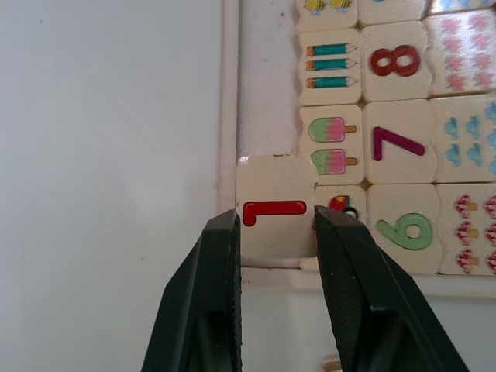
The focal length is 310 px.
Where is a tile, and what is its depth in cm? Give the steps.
Pixel: (400, 155)
Edges: (399, 101), (400, 183)
Apparent span = sqrt((400 - 399)^2 + (183 - 101)^2) = 82 px
Physical span ≈ 3.5 cm
Depth = focal length * physical span / apparent span = 310 * 3.5 / 82 = 13.2 cm
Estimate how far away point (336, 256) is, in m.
0.077
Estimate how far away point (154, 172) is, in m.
0.148
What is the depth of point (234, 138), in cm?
14.2
